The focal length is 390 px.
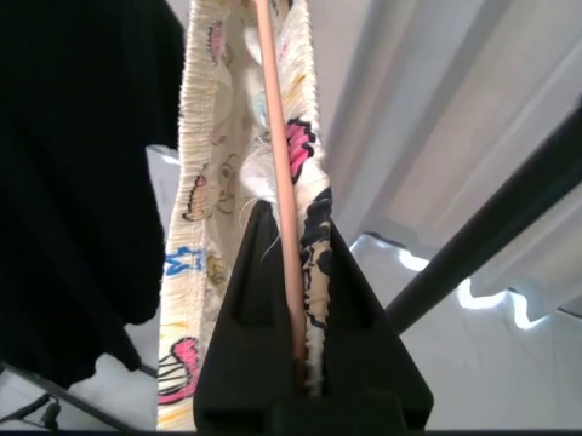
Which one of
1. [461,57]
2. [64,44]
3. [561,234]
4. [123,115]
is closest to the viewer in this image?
[64,44]

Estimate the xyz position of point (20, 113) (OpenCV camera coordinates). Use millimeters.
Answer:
(-266, -103, 357)

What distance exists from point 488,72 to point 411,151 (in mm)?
277

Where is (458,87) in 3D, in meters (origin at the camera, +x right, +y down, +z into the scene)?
(0.370, -0.290, 0.904)

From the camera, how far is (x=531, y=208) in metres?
0.172

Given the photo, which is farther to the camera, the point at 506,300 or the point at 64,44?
the point at 506,300

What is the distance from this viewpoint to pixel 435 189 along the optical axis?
3.812 feet

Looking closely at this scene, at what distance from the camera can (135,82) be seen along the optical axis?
0.439m

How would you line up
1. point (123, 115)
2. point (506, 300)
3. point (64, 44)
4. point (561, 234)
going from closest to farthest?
1. point (64, 44)
2. point (123, 115)
3. point (561, 234)
4. point (506, 300)

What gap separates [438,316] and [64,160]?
119.5cm

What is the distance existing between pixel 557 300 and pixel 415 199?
1.731 feet

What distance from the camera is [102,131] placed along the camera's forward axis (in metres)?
0.434

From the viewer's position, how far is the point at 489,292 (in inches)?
53.06

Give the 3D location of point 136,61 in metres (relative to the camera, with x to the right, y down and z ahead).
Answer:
(-0.173, -0.176, 0.421)

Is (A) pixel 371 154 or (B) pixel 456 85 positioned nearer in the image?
(B) pixel 456 85

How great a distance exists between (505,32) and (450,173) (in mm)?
395

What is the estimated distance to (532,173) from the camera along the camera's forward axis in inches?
6.37

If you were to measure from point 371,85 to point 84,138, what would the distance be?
71.5 centimetres

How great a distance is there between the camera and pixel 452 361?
121.8 centimetres

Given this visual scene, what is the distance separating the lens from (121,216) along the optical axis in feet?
1.668

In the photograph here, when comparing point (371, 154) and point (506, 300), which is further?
point (506, 300)

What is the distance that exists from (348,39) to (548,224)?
714 mm

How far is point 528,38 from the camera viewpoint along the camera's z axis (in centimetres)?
78.1
